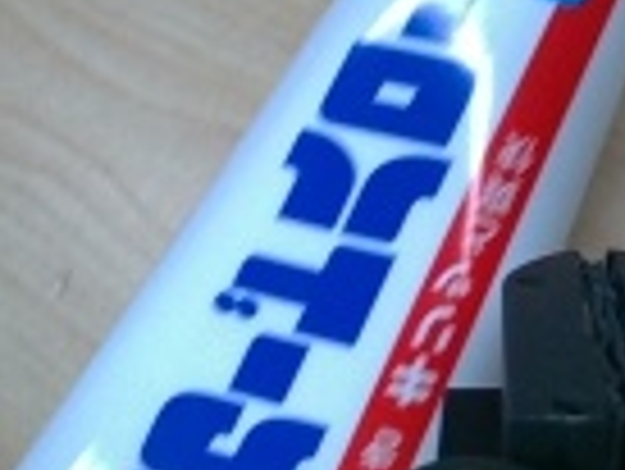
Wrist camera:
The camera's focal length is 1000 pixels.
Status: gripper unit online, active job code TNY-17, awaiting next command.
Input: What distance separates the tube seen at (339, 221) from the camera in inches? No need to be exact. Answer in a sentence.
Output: The camera is 5 in from the tube seen at (339, 221).
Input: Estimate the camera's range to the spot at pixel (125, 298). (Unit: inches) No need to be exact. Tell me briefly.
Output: Looks like 6 in.
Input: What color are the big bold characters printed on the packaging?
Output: The big bold characters are blue.
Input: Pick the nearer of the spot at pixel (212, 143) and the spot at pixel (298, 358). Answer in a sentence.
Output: The nearer one is the spot at pixel (298, 358).
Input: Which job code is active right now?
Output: The active job code is TNY-17.
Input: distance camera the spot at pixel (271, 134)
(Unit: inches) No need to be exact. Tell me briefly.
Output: About 5 in from the camera.
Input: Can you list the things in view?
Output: A printed white tube, a black gripper part, and a wooden surface.
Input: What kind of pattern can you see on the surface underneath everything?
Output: It has a light wood grain pattern with soft, curving lines.
